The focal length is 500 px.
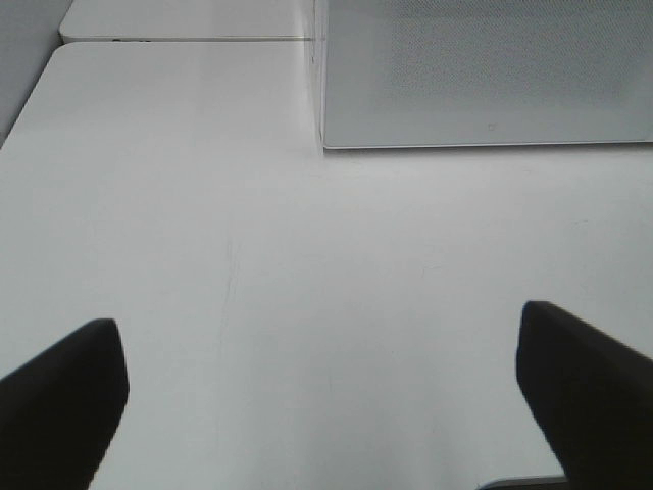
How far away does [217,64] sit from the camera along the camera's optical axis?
2.106 feet

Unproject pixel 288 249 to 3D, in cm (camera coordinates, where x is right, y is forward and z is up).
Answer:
(-3.3, 45.2, -2.4)

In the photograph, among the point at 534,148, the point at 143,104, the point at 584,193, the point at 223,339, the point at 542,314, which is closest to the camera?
the point at 542,314

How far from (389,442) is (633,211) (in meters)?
0.329

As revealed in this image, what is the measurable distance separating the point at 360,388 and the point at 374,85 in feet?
0.867

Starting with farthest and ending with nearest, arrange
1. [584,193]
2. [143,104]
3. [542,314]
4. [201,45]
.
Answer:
[201,45]
[143,104]
[584,193]
[542,314]

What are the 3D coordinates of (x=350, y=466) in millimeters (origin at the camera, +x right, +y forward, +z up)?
(17, 336, -161)

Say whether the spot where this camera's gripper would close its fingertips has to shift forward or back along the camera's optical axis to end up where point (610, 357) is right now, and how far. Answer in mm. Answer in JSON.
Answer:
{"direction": "back", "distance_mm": 30}

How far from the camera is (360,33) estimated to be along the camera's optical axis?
16.53 inches

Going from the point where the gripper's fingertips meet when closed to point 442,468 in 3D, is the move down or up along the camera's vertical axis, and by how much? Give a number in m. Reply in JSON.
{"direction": "down", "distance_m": 0.131}

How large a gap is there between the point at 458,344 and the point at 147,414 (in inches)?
9.26

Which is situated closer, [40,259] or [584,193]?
[40,259]

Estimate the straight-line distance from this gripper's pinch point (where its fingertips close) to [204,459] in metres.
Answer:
0.263

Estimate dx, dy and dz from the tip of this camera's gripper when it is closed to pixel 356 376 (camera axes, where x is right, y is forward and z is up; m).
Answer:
(0.024, 0.256, -0.083)

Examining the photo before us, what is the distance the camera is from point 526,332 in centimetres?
11.7

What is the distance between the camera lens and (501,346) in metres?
0.394

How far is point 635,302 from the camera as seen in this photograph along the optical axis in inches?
16.54

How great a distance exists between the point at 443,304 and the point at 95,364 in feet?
1.135

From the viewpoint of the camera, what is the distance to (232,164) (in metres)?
0.523

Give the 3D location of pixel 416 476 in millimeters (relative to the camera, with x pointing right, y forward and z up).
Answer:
(60, 333, -166)

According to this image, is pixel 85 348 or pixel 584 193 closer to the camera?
pixel 85 348

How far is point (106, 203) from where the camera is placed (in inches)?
19.10

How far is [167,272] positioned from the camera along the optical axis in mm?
434

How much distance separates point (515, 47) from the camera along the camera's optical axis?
44.4 cm

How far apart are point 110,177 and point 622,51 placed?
0.495 meters

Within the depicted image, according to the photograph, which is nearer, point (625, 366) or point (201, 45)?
point (625, 366)

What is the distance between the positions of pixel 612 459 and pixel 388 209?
0.401 meters
